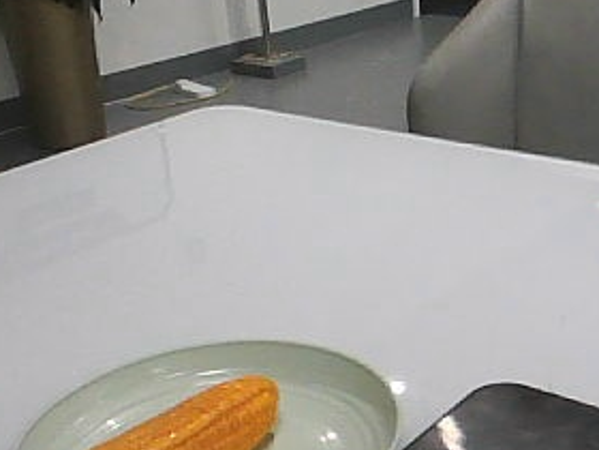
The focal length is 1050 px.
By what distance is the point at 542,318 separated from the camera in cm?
69.4

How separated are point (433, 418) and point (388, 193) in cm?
38.4

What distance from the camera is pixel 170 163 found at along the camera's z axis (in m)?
1.08

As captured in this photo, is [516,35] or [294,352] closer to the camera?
[294,352]

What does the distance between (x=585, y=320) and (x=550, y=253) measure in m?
0.11

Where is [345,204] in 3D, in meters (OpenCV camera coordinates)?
(0.040, -0.018, 0.928)

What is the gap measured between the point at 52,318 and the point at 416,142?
1.499 ft

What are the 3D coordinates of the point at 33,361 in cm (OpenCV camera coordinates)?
(-17.0, 8.8, 71.1)

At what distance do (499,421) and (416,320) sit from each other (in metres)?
0.20

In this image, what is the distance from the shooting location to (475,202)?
0.91 meters

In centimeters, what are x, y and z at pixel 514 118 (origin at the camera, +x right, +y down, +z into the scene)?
(26.6, -13.2, 129.1)

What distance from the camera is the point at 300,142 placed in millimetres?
1117

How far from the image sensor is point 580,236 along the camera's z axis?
2.675 feet

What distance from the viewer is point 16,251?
35.08 inches

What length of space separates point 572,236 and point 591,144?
0.48 metres

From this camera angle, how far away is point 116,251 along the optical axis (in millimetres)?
873

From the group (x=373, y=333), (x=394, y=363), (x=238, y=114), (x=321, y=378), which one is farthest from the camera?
(x=238, y=114)

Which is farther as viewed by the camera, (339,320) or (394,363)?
(339,320)

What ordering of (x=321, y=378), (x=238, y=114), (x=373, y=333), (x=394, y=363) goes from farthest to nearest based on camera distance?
1. (x=238, y=114)
2. (x=373, y=333)
3. (x=394, y=363)
4. (x=321, y=378)

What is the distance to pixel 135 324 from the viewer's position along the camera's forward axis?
0.74m

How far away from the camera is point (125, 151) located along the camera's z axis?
1132mm

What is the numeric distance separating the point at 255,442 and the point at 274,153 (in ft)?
1.84
